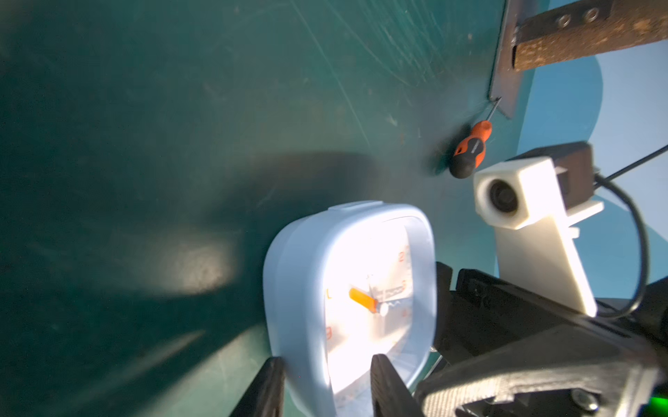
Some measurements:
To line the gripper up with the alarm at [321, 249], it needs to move 0.3 cm to the left.
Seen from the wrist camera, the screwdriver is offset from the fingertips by 13.2 cm to the right.
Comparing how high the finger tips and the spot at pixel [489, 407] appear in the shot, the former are higher.
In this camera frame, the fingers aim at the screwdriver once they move up.
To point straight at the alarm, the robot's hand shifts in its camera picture up.
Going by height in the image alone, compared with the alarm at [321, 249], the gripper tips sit lower.
